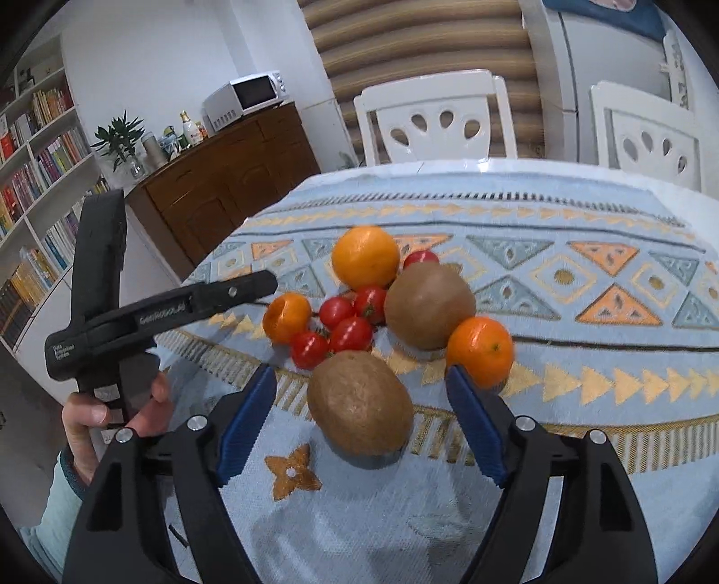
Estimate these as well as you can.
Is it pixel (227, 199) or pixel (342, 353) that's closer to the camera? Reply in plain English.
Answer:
Between pixel (227, 199) and pixel (342, 353), the one closer to the camera is pixel (342, 353).
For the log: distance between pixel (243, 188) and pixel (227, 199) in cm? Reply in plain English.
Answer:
distance from pixel (243, 188) to pixel (227, 199) is roughly 12.0 centimeters
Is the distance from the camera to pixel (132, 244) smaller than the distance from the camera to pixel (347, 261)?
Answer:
no
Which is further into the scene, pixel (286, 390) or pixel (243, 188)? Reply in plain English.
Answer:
Looking at pixel (286, 390) and pixel (243, 188), the one further back is pixel (243, 188).
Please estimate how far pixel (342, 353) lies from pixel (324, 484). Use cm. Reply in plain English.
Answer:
The segment joining pixel (342, 353) and pixel (324, 484) has a length of 8.1 centimeters.
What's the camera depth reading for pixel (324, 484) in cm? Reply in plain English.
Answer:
The estimated depth of pixel (324, 484) from the camera is 13.6 centimeters.
